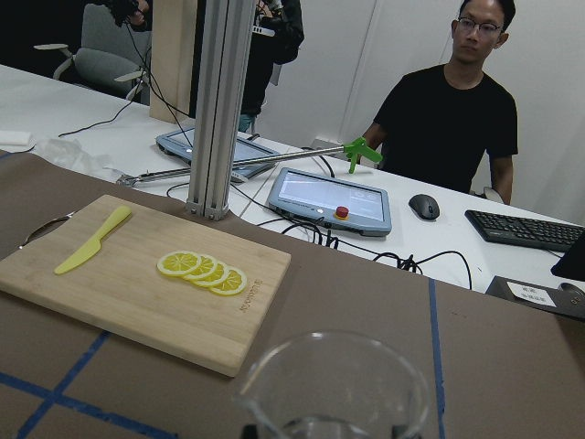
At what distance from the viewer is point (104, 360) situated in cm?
45.9

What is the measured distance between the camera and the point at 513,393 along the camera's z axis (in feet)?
1.759

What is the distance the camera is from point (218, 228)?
0.700 m

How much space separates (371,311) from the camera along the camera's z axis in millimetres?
616

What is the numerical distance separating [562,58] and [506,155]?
949mm

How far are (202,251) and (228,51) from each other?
0.288m

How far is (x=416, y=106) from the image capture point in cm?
166.4

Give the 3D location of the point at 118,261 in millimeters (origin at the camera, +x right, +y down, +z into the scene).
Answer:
(-238, 58, 573)

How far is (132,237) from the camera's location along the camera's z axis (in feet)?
2.041

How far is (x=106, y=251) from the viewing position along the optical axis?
1.917ft

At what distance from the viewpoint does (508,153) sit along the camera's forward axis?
166.5 cm

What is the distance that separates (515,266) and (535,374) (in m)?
0.497

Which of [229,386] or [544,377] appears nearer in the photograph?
[229,386]

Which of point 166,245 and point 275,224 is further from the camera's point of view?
point 275,224

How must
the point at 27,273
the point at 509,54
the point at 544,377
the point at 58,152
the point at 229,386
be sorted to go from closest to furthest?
1. the point at 229,386
2. the point at 27,273
3. the point at 544,377
4. the point at 58,152
5. the point at 509,54

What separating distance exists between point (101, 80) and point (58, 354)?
7.560ft

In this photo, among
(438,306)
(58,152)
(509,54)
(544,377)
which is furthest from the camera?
(509,54)

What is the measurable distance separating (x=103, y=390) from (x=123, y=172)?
2.287 ft

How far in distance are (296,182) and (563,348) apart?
0.681 metres

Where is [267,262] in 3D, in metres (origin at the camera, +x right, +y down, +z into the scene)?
(-0.039, 0.068, 0.636)

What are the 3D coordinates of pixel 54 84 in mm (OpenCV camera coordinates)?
(-823, -459, 1451)

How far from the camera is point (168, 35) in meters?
1.235

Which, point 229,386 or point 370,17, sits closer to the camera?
point 229,386
